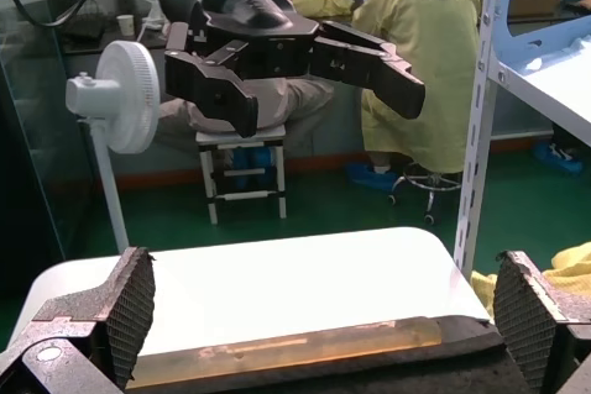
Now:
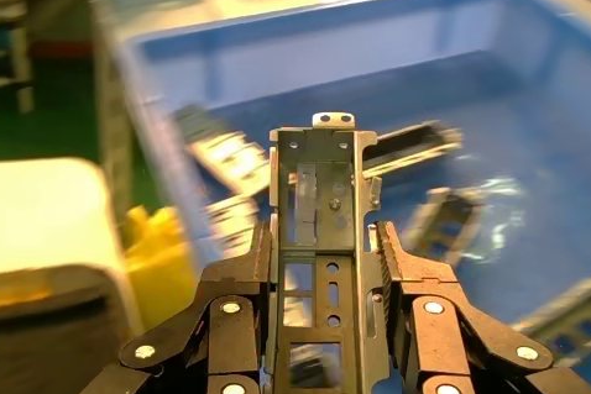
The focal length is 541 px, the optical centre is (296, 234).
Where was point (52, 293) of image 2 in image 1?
[446, 340]
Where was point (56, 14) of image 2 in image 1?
[306, 132]
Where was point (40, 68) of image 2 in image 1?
[287, 181]
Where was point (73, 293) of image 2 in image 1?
[469, 339]
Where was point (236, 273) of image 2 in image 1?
moved
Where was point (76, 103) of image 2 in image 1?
[322, 207]
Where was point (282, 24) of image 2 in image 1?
out of view
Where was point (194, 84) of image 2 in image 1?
out of view
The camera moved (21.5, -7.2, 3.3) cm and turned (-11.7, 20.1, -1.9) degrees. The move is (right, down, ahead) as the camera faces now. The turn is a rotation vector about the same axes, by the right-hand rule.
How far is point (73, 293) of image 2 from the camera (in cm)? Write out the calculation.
Match in image 1: (469, 339)
Lens distortion: small
With the camera's turn undone = (469, 339) rotated by (11.7, -20.1, 1.9) degrees = (270, 226)
Disparity in x = 270 - 73 = 197 px
Pixels from centre = 270 - 296 = -26 px
Depth = (focal length * move right - pixels from centre * move ahead) / disparity = (541 * 21.5 - (-26) * 3.3) / 197 = (11631.5 - (-85.8)) / 197 = 11717.3 / 197 = 59.5 cm
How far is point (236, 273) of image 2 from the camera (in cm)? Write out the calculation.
Match in image 1: it moved, so can't triangulate
Estimated depth ~ 12.4 cm
